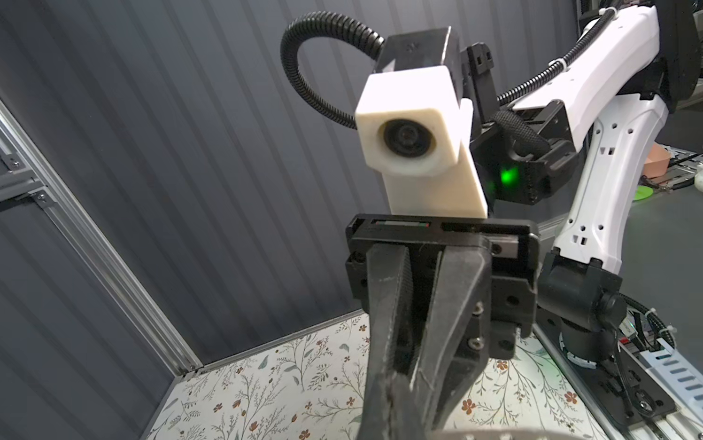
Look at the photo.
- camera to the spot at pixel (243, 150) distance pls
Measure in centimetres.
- about 61.8 cm
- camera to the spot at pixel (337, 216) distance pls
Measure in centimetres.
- about 66.7 cm
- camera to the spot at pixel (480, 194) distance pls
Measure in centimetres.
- about 14.8 cm
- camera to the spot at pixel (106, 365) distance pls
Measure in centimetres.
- about 65.0 cm
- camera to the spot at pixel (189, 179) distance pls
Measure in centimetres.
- about 64.2 cm
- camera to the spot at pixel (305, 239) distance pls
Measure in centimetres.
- about 68.8 cm
